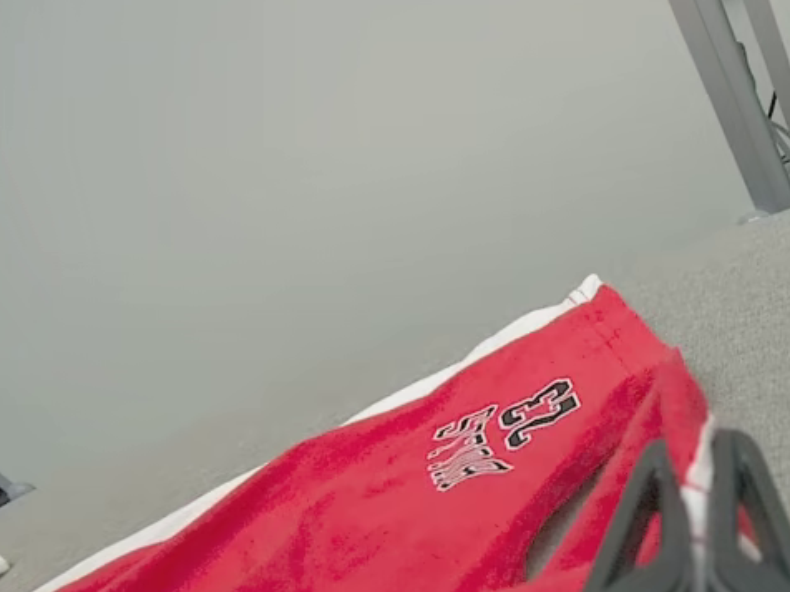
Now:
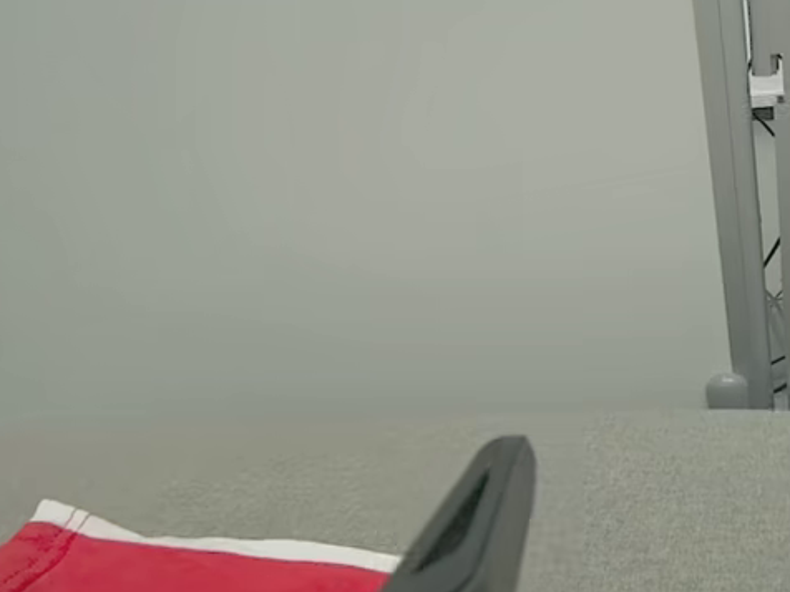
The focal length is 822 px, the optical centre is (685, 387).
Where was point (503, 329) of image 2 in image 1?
[523, 236]
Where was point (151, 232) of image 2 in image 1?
[176, 248]
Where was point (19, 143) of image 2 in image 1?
[30, 202]
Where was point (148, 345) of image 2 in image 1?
[214, 357]
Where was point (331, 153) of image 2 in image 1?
[303, 113]
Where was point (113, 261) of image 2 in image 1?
[154, 286]
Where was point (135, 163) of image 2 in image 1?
[136, 185]
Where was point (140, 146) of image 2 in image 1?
[134, 168]
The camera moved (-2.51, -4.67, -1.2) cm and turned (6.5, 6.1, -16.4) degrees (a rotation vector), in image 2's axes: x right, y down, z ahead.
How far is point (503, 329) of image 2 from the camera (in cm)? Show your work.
In image 1: (523, 236)
Lens distortion: small
With the camera's turn undone = (523, 236) rotated by (-6.5, -6.1, 16.4) degrees = (472, 275)
Shift in y = 275 - 329 = -54 px
Pixels from centre = 275 - 387 = -112 px
Depth = (focal length * move down - pixels from centre * move ahead) / shift = (822 * (-4.67) - (-112) * (-1.2)) / (-54) = (-3838.74 - 134.4) / (-54) = -3973.14 / (-54) = 73.6 cm
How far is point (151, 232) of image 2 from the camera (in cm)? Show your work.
In image 1: (176, 248)
Lens distortion: small
With the camera's turn undone = (176, 248) rotated by (-6.5, -6.1, 16.4) degrees = (113, 178)
Shift in y = 178 - 232 = -54 px
Pixels from centre = 178 - 387 = -209 px
Depth = (focal length * move down - pixels from centre * move ahead) / shift = (822 * (-4.67) - (-209) * (-1.2)) / (-54) = (-3838.74 - 250.8) / (-54) = -4089.54 / (-54) = 75.7 cm
